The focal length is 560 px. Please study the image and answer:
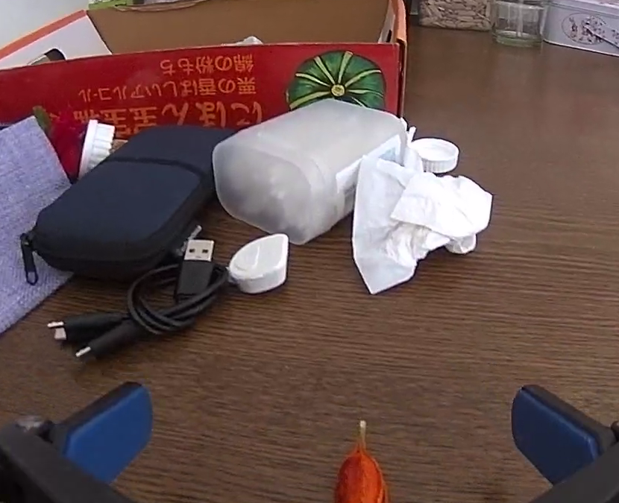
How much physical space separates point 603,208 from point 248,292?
0.661 feet

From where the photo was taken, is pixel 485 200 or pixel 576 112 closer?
pixel 485 200

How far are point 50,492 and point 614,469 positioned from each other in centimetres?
8.0

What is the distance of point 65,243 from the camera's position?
0.227 metres

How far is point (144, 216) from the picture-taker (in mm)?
239

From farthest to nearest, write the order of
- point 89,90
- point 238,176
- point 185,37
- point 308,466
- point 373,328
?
1. point 185,37
2. point 89,90
3. point 238,176
4. point 373,328
5. point 308,466

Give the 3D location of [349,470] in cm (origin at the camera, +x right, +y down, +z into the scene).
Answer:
(1.1, 6.4, 15.2)

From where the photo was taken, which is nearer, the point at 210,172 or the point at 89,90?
the point at 210,172

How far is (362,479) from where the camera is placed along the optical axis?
0.148 m

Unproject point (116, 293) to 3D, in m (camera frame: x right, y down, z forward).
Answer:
(-0.087, 0.019, 0.241)

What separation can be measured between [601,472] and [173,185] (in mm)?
229

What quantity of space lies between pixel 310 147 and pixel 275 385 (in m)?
0.113

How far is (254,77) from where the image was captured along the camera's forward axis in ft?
1.058

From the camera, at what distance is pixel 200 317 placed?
22.5 centimetres

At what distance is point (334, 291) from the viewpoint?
235 mm

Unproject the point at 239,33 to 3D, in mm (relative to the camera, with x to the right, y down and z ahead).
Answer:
(-72, -219, 528)

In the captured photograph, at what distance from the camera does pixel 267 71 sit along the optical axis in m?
0.320

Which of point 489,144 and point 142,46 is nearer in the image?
point 489,144

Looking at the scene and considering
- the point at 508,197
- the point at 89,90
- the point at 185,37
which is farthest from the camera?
the point at 185,37

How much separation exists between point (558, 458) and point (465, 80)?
433 mm

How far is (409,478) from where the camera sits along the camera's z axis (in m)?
0.160

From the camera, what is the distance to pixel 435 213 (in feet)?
0.778

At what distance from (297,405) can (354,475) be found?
4.2cm
